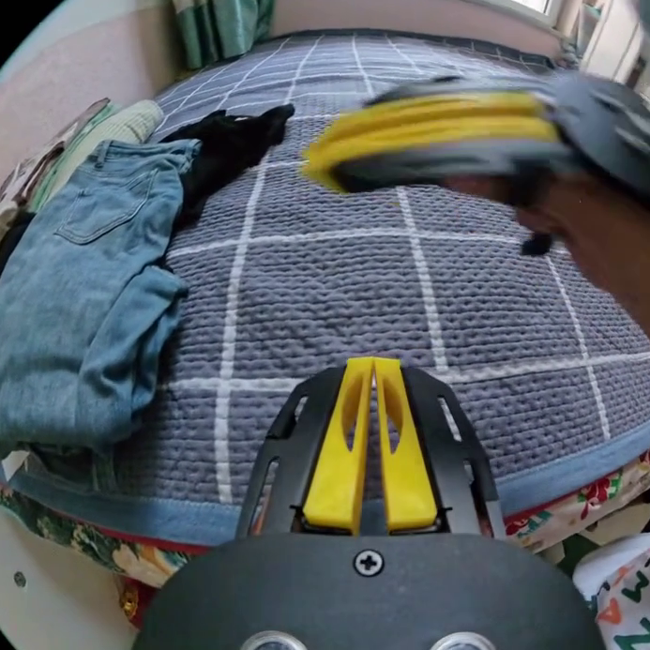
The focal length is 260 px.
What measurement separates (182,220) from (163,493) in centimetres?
32.3

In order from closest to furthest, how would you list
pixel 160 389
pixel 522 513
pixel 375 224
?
pixel 522 513
pixel 160 389
pixel 375 224

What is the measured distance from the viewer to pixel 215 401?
0.21 meters

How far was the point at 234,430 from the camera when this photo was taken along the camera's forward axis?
20.0 cm

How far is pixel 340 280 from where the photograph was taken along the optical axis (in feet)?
0.84

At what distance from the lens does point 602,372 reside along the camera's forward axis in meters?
0.18

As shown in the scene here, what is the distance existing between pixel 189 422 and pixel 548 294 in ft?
1.29

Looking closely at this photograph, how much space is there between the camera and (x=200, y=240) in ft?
1.01

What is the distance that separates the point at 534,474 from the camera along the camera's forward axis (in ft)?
0.51

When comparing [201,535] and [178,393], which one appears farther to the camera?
[178,393]

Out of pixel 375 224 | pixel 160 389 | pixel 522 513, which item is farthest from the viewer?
pixel 375 224

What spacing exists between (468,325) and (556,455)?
0.505ft

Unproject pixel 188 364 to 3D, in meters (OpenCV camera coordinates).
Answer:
(-0.128, 0.033, 0.230)

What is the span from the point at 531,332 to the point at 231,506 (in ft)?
1.05

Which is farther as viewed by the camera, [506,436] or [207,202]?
[207,202]

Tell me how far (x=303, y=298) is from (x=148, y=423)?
0.19m

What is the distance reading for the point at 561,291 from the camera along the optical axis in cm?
23.4

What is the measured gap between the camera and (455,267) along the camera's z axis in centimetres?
25.2

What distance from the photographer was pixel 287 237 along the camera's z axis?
0.958 feet

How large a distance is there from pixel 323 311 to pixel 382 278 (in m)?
0.07

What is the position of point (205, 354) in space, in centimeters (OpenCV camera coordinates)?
(-11.0, 2.4, 23.3)

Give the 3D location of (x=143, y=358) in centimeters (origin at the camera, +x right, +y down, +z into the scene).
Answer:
(-15.7, 2.4, 20.1)

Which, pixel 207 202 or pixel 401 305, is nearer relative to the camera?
pixel 401 305
